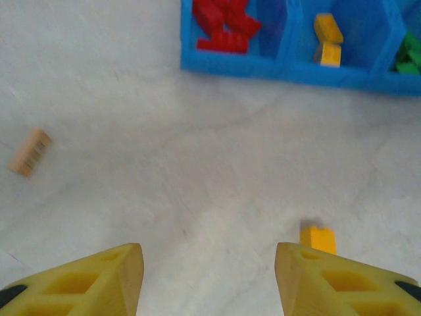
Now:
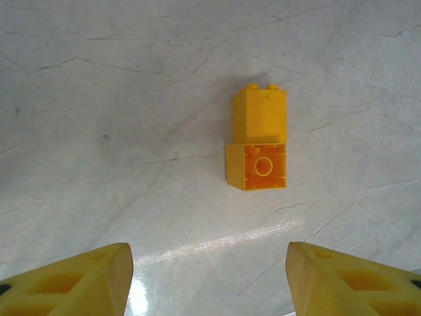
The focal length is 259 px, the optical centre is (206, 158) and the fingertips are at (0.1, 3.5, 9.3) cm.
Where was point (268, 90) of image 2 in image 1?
[323, 231]
